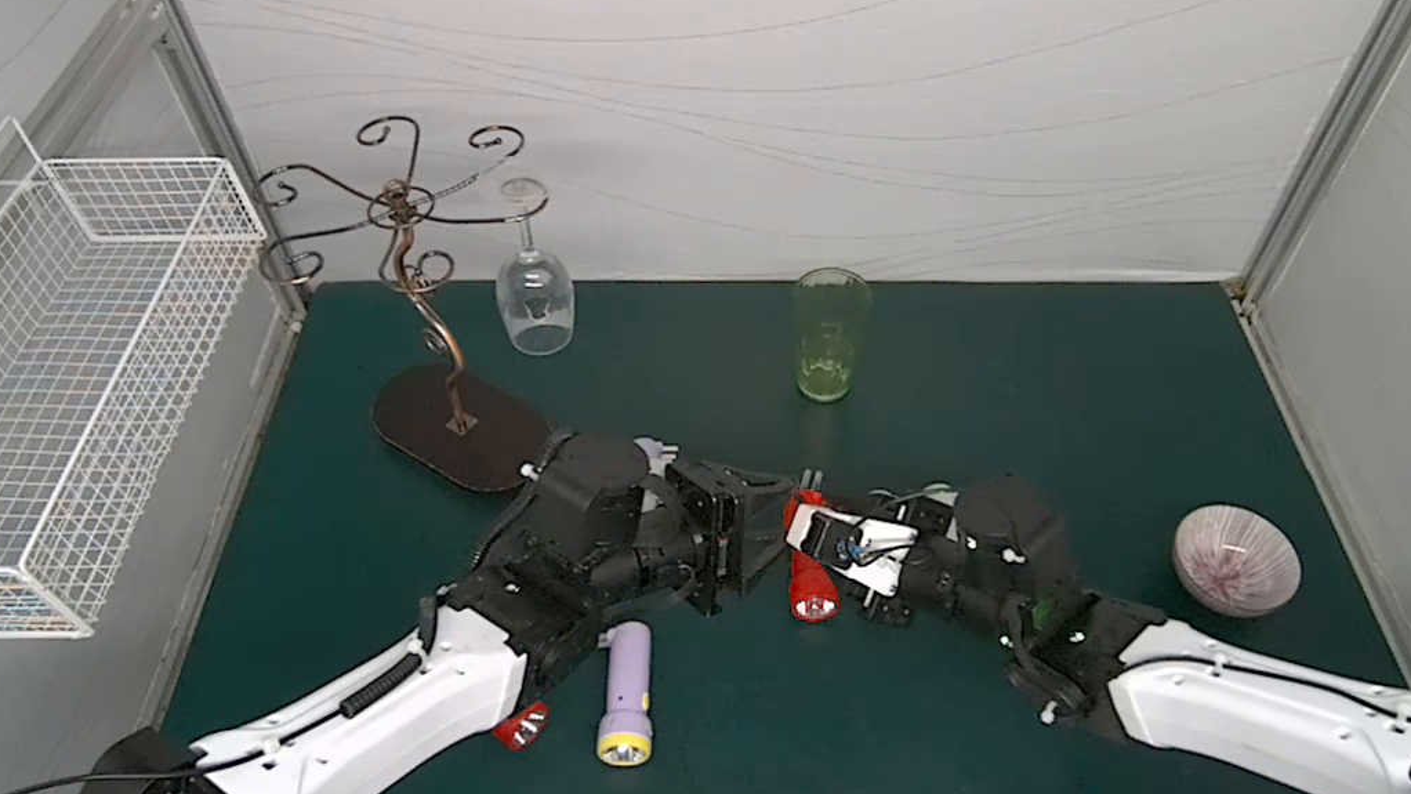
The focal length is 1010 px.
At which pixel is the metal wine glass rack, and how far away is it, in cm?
(470, 430), 108.6 cm
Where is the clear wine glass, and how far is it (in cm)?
(539, 297), 91.4 cm
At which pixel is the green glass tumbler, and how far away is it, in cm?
(834, 303), 106.9 cm
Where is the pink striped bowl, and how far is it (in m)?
(1239, 561), 0.984 m
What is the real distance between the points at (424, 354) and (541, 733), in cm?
38.1
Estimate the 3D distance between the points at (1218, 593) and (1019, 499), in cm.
43.7
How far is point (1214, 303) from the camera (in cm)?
124.4
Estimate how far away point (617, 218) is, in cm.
118.1
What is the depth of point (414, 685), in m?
0.534
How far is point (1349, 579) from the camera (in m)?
0.996
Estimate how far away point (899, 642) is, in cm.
95.1
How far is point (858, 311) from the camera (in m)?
1.061
